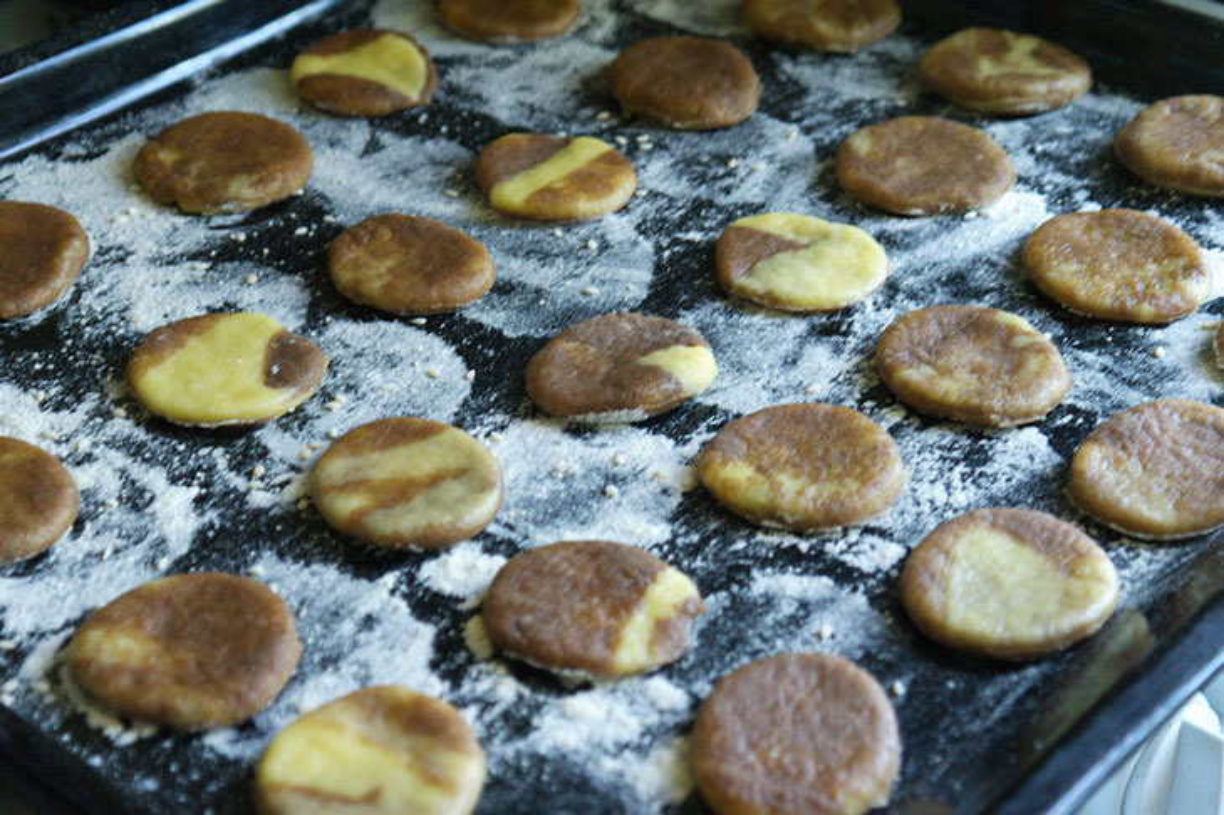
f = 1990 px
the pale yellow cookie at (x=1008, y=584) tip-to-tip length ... 1.9 inches
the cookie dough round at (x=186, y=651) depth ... 17.2 inches
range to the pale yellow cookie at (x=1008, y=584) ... 17.8 inches
